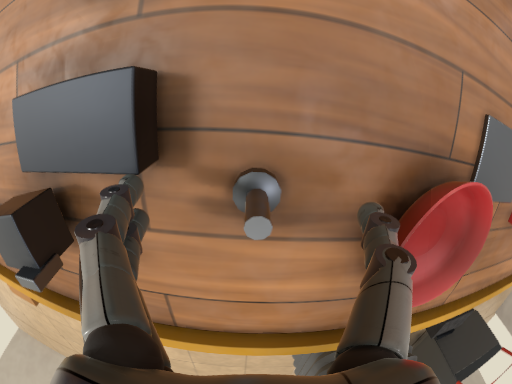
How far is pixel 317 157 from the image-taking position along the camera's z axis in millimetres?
161

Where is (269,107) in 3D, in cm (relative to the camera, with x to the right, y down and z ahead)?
(0.9, -5.8, 14.6)

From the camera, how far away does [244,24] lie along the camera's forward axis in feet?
0.398

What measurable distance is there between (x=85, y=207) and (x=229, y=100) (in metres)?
0.173

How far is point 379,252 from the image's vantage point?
7.9 centimetres

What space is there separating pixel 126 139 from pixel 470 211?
1.050ft

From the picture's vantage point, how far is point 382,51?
126mm

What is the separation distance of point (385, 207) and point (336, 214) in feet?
0.163

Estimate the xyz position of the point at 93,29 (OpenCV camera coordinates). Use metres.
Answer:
(-0.131, -0.131, 0.111)

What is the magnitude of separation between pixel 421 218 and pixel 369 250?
0.084 m

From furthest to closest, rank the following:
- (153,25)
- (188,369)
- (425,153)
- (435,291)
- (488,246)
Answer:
(188,369) > (488,246) > (435,291) > (425,153) > (153,25)

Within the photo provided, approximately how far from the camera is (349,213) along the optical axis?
0.595 ft

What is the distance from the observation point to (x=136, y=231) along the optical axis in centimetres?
10.6

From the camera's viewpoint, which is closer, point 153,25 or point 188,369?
point 153,25

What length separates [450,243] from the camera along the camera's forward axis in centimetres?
18.8

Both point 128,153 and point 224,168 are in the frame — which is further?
point 224,168

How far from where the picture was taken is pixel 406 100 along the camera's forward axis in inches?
5.55

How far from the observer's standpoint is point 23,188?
6.52 inches

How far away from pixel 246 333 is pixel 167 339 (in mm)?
105

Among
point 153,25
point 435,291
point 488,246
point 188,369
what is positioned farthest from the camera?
point 188,369

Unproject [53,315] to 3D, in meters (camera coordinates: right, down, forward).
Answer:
(-2.784, 1.698, 1.818)

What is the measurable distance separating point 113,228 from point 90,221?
0.038 feet
